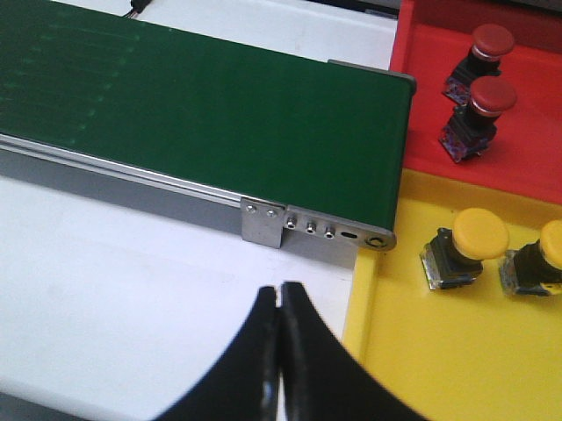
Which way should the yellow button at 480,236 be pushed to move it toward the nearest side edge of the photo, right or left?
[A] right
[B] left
A

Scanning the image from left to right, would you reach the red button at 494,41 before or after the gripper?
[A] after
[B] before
A

